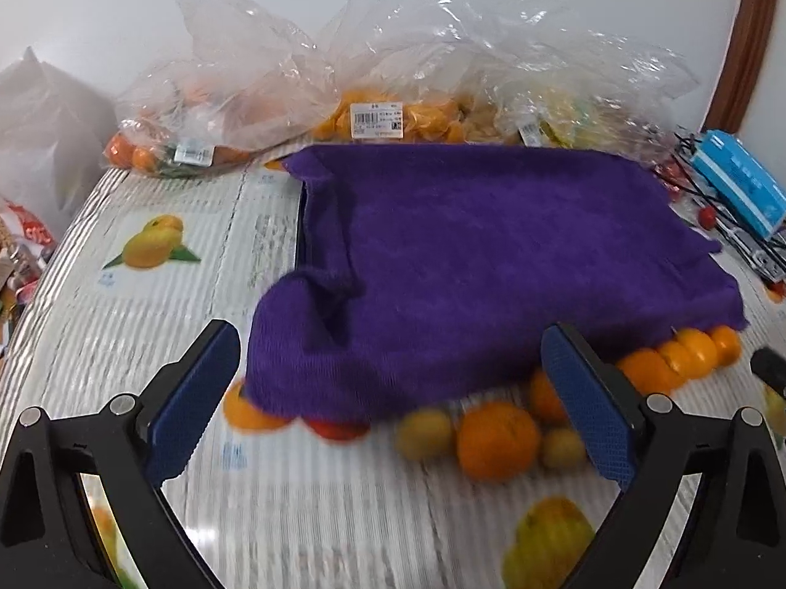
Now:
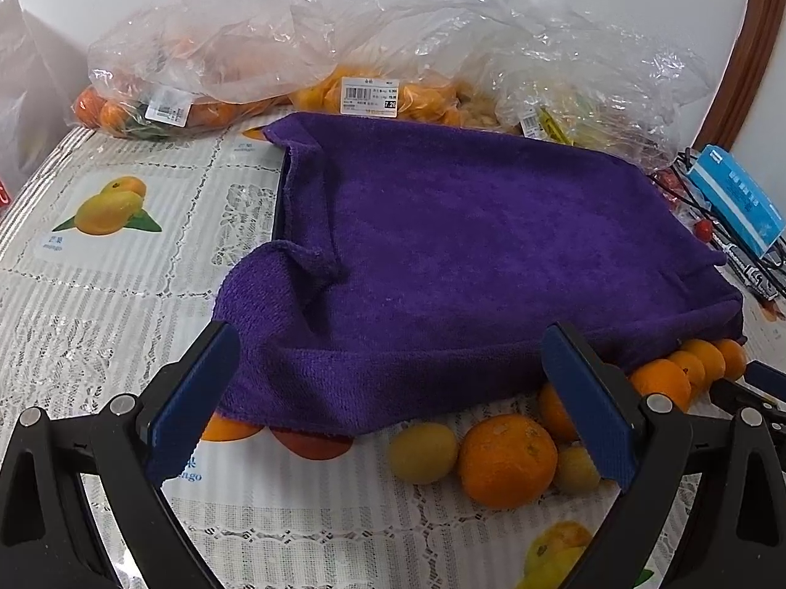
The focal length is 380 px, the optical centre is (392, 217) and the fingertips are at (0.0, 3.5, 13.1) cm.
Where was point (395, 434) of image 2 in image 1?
[403, 420]
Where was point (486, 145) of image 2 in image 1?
[484, 158]
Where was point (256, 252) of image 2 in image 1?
[282, 278]
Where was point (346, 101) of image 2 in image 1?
[356, 127]
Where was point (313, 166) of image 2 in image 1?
[328, 194]
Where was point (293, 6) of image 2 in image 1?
[294, 55]
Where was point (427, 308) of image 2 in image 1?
[432, 313]
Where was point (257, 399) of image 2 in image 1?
[289, 397]
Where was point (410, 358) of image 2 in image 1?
[417, 356]
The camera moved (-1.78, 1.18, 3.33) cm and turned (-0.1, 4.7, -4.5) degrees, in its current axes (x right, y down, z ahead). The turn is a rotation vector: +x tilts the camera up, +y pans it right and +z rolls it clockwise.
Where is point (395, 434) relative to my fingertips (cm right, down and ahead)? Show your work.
Same point in image 1: (403, 420)
Lens distortion: significant, but it mostly cancels in the depth
Without the rotation = (403, 420) rotated by (0.1, -4.7, 4.5) degrees = (356, 419)
Shift in x = 356 − 395 = -39 px
Pixels from centre = 356 − 392 = -36 px
Depth = (focal length × move right − pixels from centre × move ahead) ÷ shift = (380 × (-1.78) − (-36) × 3.33) ÷ (-39) = (-676.4 − (-119.88)) ÷ (-39) = -556.52 ÷ (-39) = 14.3 cm
Right of the camera ≈ 0.1 cm
Down from the camera ≈ 9.3 cm
Offset = (right, down, depth) − fingertips = (0.1, 9.3, 14.3) − (0.0, 3.5, 13.1) = (0.1, 5.8, 1.2) cm
Would the fingertips close on that exact spot? no
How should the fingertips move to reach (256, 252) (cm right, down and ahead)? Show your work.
Same point in image 1: (282, 278)
Lens distortion: small
Without the rotation = (282, 278) rotated by (0.1, -4.7, 4.5) degrees = (243, 269)
Shift in y = 269 − 252 = 17 px
Pixels from centre = 269 − 217 = 52 px
Depth = (focal length × move down − pixels from centre × move ahead) ÷ shift = (380 × 1.18 − 52 × 3.33) ÷ 17 = (448.4 − 173.16) ÷ 17 = 275.24 ÷ 17 = 16.2 cm
Right of the camera ≈ -6.1 cm
Down from the camera ≈ 1.6 cm
Offset = (right, down, depth) − fingertips = (-6.1, 1.6, 16.2) − (0.0, 3.5, 13.1) = (-6.1, -1.9, 3.1) cm
Would the fingertips close on that exact spot? no
